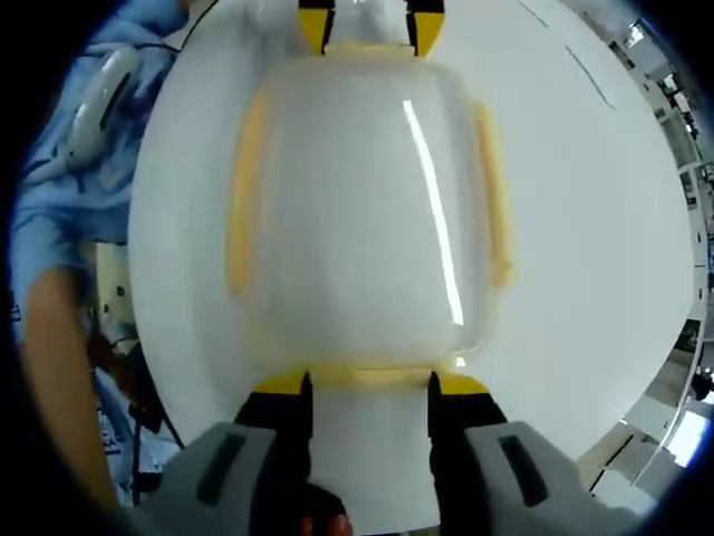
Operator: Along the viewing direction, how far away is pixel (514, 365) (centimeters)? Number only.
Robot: 12.5
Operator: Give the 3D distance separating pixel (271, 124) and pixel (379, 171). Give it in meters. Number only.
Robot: 0.082
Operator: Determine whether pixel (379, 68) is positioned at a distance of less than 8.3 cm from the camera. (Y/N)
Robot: N.
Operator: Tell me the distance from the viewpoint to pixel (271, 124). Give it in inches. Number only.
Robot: 4.9
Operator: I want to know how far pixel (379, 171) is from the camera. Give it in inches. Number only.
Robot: 4.9
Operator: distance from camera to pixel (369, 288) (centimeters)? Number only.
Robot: 12.4
